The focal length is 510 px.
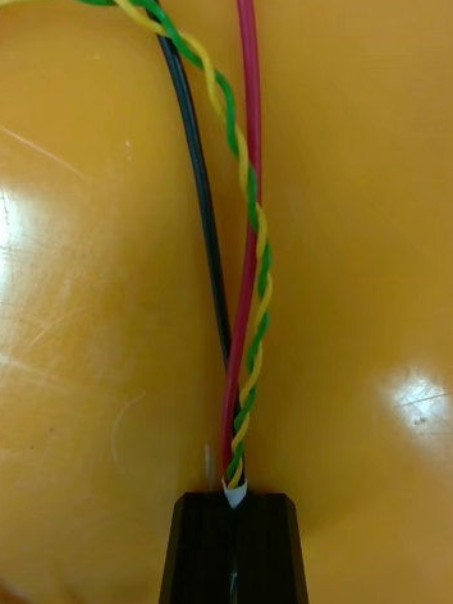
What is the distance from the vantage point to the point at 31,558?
0.379 ft

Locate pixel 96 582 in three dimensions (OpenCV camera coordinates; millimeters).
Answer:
(-30, 64, 120)

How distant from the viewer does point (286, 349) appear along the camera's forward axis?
0.10 meters

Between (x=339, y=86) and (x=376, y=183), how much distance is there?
0.02m

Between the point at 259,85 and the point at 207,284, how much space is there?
0.112 feet

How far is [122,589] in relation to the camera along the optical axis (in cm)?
12.1

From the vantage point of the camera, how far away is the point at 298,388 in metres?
0.10

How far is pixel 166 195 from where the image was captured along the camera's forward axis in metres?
0.08

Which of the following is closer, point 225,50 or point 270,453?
point 225,50

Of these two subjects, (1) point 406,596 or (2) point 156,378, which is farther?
(1) point 406,596

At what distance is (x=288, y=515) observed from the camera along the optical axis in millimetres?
98

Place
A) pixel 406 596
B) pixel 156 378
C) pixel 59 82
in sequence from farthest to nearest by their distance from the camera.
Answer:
pixel 406 596 → pixel 156 378 → pixel 59 82

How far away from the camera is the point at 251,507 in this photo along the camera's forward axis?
103 mm

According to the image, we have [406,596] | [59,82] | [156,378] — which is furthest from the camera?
[406,596]

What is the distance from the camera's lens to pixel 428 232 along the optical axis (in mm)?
85

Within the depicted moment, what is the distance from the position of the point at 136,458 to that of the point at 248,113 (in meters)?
0.07

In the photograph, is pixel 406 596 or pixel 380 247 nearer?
pixel 380 247

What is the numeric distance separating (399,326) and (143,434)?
0.175ft

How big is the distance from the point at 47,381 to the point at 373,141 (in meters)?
0.07

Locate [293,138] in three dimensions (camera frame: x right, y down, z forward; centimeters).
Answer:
(1.1, -2.6, 8.0)

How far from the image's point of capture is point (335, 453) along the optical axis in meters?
0.10

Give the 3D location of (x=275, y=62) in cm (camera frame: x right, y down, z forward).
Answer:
(0.8, -3.7, 7.5)
